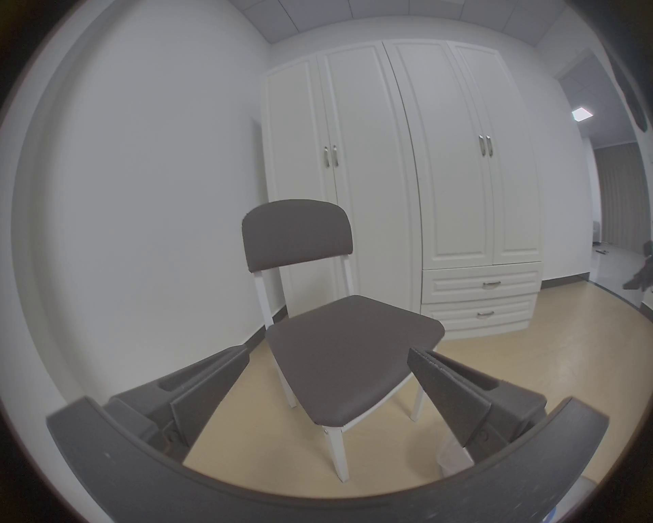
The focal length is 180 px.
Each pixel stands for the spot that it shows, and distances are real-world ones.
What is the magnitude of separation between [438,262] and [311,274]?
67.3cm

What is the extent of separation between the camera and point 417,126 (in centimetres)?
65.7

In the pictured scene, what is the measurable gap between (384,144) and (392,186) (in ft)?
0.693

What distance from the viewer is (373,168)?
2.521 feet

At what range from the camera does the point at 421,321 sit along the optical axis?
42.1 centimetres

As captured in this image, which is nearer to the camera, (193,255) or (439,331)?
(439,331)

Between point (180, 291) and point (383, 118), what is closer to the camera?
point (180, 291)

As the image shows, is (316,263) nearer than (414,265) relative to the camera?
No

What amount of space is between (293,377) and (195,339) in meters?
0.659

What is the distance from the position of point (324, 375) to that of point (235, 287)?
0.838 metres

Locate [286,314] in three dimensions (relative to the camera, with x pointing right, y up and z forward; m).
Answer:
(-0.328, -0.433, 1.420)

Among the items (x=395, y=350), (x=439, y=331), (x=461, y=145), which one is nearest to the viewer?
(x=395, y=350)

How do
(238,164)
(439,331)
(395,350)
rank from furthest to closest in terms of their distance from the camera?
(238,164)
(439,331)
(395,350)

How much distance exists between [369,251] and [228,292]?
791mm

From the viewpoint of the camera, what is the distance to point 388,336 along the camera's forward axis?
1.273 ft

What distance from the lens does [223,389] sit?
0.067 m

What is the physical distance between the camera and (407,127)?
671mm

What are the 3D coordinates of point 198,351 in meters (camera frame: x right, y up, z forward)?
(-0.598, -0.419, 0.664)

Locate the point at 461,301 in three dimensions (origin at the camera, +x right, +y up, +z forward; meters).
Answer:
(0.727, -0.210, 0.791)

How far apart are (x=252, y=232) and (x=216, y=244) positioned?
514 millimetres

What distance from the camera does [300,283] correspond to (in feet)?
3.350

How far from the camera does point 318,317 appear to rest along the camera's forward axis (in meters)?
0.526

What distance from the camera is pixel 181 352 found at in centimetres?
57.6
